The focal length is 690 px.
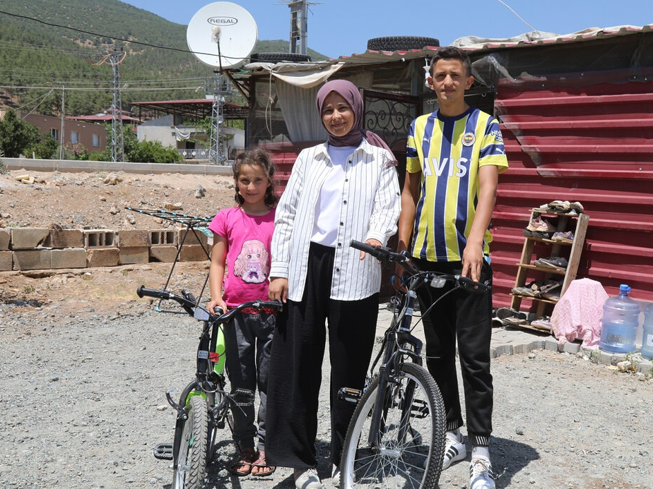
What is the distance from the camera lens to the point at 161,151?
54.1 m

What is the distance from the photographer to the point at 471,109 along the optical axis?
3307 mm

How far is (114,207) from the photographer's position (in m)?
14.4

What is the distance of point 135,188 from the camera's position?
642 inches

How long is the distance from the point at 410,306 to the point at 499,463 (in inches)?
51.5

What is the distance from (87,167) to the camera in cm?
1815

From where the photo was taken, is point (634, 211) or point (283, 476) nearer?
point (283, 476)

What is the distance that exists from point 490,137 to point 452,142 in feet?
0.61

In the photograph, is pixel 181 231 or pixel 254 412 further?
pixel 181 231

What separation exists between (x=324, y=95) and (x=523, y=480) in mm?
2130

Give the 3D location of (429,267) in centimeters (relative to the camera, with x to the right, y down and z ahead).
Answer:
(50, 11, 328)

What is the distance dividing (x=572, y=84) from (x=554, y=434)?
3.99 metres

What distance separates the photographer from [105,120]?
80464 mm

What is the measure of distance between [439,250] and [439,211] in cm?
18

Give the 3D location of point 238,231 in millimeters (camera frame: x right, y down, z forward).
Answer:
(-460, -70, 3638)

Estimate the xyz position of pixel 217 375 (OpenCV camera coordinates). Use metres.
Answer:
(-0.48, 0.57, 3.03)

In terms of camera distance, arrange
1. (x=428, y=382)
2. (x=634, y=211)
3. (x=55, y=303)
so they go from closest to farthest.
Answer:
(x=428, y=382), (x=634, y=211), (x=55, y=303)

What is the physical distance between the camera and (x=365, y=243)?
308cm

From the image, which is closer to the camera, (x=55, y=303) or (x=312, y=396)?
(x=312, y=396)

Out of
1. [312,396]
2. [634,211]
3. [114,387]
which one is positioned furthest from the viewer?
[634,211]

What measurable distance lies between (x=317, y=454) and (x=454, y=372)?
0.93 metres

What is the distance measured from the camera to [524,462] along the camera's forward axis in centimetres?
362

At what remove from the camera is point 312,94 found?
9.39m
